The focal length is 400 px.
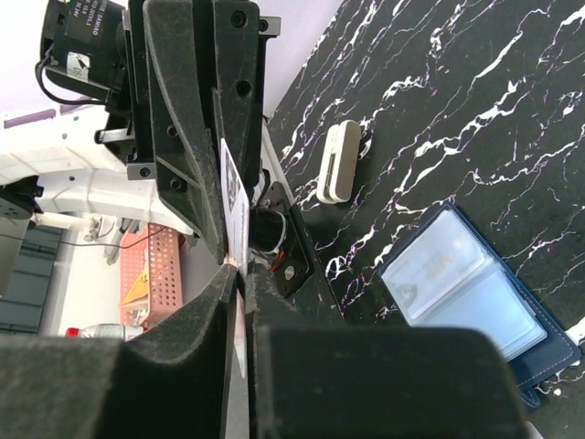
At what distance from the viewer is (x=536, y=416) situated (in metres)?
0.280

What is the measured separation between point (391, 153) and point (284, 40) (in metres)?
0.372

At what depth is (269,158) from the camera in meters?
0.709

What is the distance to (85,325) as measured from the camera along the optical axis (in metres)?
2.134

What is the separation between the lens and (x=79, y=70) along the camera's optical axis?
0.816 feet

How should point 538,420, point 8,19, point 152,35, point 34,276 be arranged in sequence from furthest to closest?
point 34,276 > point 8,19 > point 538,420 > point 152,35

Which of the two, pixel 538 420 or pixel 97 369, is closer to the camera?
pixel 97 369

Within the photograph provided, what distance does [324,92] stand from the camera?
24.43 inches

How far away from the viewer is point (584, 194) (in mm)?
295

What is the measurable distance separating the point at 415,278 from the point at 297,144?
1.108 feet

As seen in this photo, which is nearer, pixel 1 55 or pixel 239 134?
pixel 239 134

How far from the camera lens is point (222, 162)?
16.1cm

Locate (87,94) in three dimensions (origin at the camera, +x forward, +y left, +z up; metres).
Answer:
(0.275, 0.149, 0.090)

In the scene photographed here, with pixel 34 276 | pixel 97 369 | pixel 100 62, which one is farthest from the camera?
pixel 34 276

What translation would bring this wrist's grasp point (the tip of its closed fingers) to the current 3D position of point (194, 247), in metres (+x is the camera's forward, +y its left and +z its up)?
(0.757, 0.209, -0.046)

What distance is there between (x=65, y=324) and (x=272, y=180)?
215.6 centimetres

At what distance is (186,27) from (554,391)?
317 mm

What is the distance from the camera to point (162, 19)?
0.569 feet

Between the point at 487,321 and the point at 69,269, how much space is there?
9.033 feet

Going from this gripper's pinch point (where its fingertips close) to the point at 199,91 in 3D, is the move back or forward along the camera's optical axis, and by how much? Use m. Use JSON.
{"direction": "forward", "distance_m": 0.035}

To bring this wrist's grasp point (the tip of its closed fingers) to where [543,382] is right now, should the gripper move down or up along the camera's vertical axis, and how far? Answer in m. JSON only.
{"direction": "down", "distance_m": 0.093}

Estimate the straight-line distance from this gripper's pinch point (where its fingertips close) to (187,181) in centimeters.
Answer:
8.7

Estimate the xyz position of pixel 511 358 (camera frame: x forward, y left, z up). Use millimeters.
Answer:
(287, -152, -98)

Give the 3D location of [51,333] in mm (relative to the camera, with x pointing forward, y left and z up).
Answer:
(2155, 1387, -655)

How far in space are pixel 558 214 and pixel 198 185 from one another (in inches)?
10.47

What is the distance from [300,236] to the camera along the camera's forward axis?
56.4 cm

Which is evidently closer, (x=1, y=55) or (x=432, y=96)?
(x=432, y=96)
